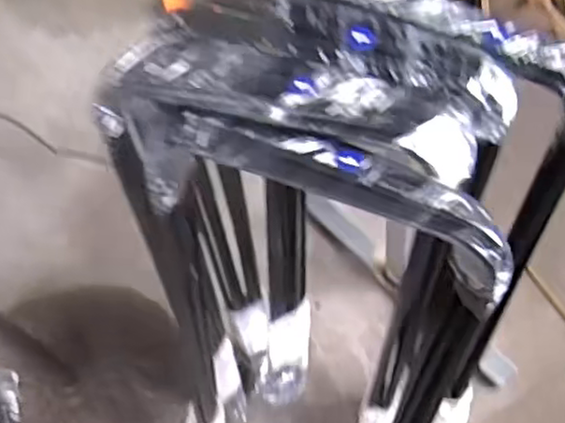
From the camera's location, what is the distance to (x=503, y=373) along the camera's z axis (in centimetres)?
127.1

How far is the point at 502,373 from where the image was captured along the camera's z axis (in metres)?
1.271

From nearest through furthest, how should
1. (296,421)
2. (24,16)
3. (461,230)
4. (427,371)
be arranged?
(461,230), (427,371), (296,421), (24,16)

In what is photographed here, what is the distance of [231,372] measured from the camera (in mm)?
1213

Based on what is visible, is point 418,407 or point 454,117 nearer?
point 454,117

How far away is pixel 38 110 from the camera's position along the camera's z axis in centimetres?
174.4

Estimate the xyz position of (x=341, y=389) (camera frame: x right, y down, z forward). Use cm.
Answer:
(12.1, 36.1, 137.7)

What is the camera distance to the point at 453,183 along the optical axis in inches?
23.38

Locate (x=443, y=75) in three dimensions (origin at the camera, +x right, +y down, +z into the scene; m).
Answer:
(0.140, -0.118, 0.583)

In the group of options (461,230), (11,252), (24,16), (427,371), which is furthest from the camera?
(24,16)

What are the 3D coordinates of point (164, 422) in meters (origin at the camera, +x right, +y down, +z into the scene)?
(-0.219, 0.397, 1.307)

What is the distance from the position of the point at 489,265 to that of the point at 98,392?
3.133ft

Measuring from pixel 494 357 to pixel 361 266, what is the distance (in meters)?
0.319

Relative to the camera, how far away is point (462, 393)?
3.447ft

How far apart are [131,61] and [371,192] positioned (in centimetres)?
26.2

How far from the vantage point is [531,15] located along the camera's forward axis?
1.616 metres

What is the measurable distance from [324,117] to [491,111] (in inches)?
5.88

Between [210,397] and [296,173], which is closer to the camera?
[296,173]

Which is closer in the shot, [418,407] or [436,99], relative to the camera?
[436,99]

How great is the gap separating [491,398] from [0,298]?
43.33 inches

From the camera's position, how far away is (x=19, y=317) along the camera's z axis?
4.946 feet

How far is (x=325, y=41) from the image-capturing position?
61.2 cm

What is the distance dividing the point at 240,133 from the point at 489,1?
4.472 feet
